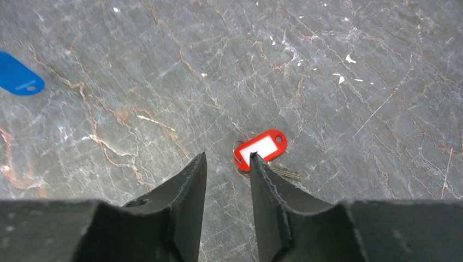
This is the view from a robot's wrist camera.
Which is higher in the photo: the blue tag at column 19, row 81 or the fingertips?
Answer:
The blue tag at column 19, row 81.
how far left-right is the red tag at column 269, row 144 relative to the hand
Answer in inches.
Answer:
1.3 in right.
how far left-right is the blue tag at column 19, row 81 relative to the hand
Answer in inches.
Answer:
6.2 in left.
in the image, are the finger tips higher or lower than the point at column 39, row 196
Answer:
Higher.
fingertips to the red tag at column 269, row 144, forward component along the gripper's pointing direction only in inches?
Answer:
1.3 in.
